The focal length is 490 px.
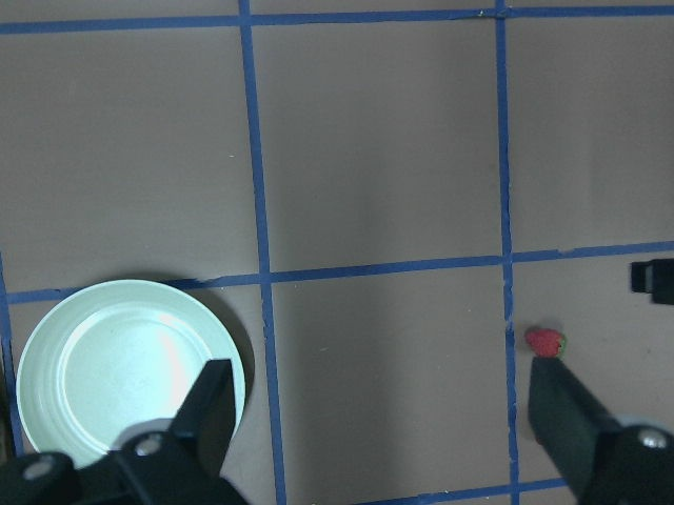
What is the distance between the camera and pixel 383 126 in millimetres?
470

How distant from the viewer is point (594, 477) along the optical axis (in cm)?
8.1

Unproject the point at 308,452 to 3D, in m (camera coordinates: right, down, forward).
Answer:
(-0.037, 0.199, 0.483)

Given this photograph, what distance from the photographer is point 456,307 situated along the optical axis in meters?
0.488

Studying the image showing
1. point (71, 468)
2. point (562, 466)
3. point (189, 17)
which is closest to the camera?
point (71, 468)

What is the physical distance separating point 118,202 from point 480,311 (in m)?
0.361

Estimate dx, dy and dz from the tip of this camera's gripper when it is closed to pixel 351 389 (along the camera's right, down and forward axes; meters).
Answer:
(-0.006, 0.098, 0.324)

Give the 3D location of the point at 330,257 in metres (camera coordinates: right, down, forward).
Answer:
(-0.015, 0.006, 0.473)

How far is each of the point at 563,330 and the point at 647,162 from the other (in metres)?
0.191

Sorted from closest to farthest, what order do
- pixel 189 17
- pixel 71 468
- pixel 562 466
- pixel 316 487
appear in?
pixel 71 468
pixel 562 466
pixel 189 17
pixel 316 487

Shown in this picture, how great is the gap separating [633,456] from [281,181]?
402mm

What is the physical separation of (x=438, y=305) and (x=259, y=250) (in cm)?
18.3

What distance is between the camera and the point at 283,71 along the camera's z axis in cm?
45.8

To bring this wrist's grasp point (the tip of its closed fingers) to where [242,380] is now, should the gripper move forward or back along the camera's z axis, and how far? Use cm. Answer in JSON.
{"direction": "forward", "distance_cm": 28.5}

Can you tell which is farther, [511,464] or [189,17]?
[511,464]

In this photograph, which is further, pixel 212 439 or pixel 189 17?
pixel 189 17

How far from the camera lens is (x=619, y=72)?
0.489 m

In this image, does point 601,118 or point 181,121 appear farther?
point 601,118

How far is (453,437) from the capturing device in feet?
1.628

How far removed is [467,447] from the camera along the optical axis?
1.635 feet

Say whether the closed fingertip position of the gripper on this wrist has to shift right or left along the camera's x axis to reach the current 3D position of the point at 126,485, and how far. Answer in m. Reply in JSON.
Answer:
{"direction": "left", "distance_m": 0.051}

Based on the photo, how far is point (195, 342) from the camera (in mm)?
458

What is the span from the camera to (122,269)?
17.92 inches

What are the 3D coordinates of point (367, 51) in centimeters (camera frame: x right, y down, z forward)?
(2.0, -18.9, 46.4)

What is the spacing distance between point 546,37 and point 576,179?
142 millimetres

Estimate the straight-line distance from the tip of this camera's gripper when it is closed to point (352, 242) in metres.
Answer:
0.319

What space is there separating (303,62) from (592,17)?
28.8cm
